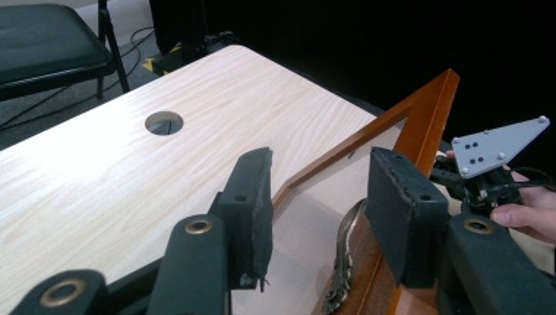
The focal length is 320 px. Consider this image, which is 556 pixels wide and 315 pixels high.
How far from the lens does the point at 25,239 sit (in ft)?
1.008

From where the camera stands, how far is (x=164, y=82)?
503 millimetres

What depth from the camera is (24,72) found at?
0.797 metres

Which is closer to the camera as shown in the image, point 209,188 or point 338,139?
point 209,188

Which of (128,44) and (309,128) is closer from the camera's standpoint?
(309,128)

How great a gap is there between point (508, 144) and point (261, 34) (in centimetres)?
108.8

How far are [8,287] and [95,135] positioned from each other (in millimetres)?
189

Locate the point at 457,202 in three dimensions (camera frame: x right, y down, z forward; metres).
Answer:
(0.238, 0.060, 0.412)

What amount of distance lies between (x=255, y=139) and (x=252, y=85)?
131 mm

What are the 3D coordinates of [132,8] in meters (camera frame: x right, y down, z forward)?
(-0.795, -0.817, 1.735)

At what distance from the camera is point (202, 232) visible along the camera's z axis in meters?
0.071

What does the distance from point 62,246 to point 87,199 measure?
0.178 ft

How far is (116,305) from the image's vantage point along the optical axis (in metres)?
0.064

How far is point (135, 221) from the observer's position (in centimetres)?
33.7

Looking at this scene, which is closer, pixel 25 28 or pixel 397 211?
pixel 397 211

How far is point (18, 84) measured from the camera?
0.782 m

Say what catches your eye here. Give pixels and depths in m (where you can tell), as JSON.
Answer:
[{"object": "light wood table", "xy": [89, 183], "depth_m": 0.359}, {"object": "ornate brass handle", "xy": [344, 261]}]

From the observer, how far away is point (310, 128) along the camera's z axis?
0.489 metres
